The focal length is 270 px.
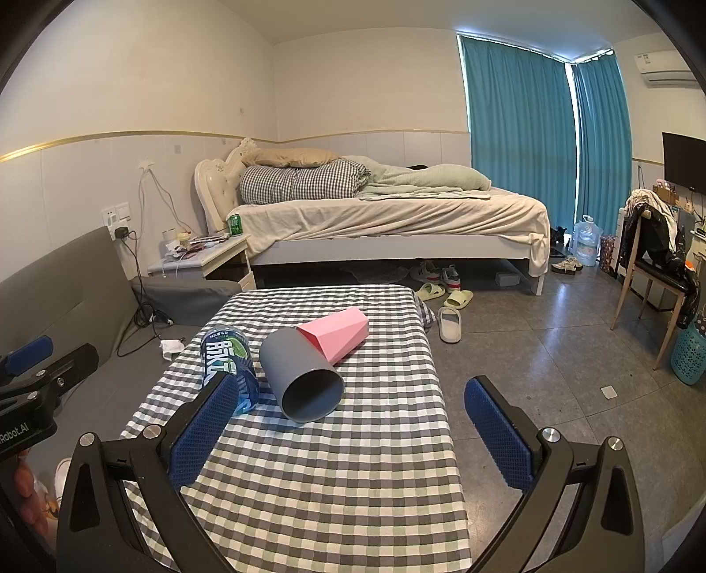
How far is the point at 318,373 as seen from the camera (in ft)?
0.99

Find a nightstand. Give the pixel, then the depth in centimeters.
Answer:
[203,260], 106.6 centimeters

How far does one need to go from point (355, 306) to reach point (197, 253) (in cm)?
100.9

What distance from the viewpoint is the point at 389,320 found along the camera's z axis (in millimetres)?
454

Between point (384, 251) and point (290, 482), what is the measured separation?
4.490ft

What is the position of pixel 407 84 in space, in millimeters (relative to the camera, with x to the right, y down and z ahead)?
(578, -2258, 2215)

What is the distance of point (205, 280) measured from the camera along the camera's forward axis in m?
0.89

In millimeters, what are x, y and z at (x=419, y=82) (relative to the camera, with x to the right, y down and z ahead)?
(717, -2290, 2184)

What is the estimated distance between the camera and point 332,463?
222 millimetres

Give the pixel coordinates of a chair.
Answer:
[652,273]

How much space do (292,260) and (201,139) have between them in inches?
42.44

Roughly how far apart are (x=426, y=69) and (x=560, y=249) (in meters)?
2.44

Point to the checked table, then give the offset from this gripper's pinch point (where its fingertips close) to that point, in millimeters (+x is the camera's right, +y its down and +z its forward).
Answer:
[318,475], offset (-33, 129, 80)

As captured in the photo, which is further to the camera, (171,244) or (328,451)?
(171,244)

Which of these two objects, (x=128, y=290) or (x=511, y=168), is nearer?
(x=128, y=290)

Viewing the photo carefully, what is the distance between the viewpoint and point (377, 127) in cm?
247.0

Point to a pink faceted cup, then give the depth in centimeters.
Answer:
(337, 332), 34.1 centimeters

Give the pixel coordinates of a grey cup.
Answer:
(300, 375)

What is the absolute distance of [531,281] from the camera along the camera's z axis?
149.8 centimetres

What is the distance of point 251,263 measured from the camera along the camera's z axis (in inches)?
62.39

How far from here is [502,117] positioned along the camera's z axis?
2.20 metres

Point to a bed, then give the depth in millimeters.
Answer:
[388, 220], 1428 millimeters

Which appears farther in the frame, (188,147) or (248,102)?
(248,102)
